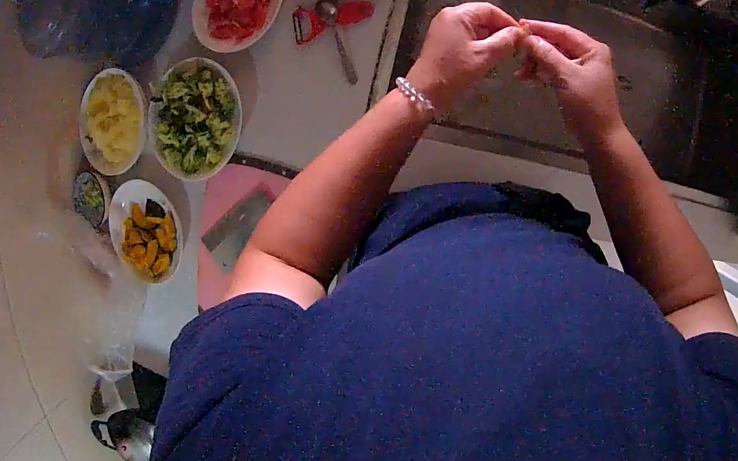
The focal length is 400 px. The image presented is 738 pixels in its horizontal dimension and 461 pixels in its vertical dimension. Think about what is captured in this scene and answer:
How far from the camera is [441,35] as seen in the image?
0.300 m

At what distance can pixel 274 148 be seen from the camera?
0.633m

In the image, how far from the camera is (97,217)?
0.660 metres

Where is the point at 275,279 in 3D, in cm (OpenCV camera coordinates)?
(-7.4, 3.9, 30.6)

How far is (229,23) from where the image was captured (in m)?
0.561

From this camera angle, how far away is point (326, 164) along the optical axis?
0.329 meters

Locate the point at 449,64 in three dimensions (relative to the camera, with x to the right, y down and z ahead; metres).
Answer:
(0.062, -0.134, 0.300)

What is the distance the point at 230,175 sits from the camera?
0.654m

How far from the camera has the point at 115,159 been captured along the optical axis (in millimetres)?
628

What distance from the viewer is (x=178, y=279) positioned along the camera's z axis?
0.681 meters

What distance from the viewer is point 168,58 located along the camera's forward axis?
580 millimetres
